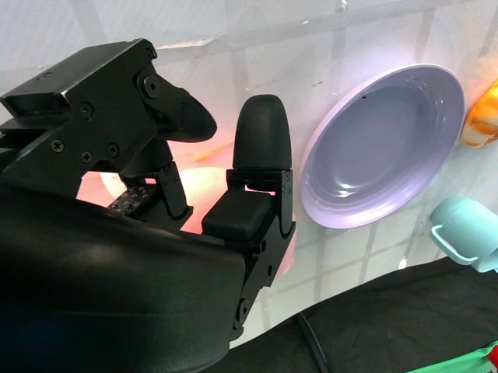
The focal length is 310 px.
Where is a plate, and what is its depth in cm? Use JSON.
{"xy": [388, 140], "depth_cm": 33.6}
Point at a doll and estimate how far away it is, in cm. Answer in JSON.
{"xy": [208, 165], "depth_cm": 28.3}
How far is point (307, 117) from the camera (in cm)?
29.3
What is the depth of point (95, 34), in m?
0.190
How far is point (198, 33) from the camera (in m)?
0.213
